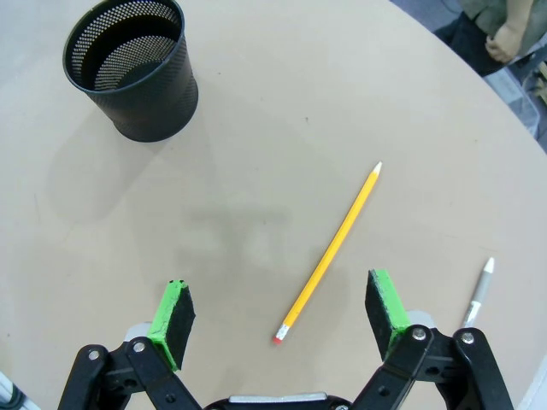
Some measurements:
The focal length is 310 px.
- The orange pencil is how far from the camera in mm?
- Close to 249 mm.
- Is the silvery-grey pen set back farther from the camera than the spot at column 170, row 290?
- Yes
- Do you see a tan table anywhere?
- Yes
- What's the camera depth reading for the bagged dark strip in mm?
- I don't see any bagged dark strip in this image.
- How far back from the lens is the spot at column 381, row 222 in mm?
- 263 mm.
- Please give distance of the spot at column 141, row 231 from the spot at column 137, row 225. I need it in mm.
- 6 mm or so.
